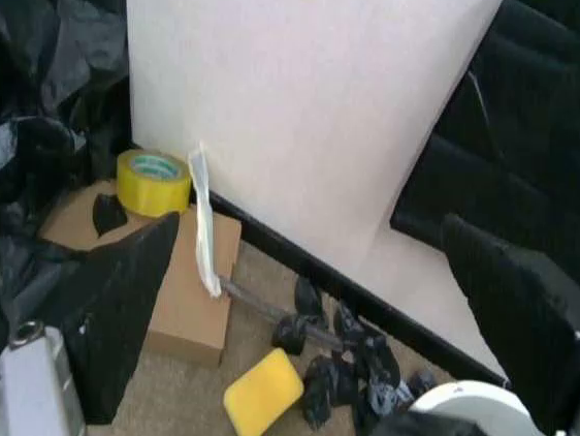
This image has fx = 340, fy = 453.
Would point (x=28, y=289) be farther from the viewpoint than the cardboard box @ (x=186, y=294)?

No.

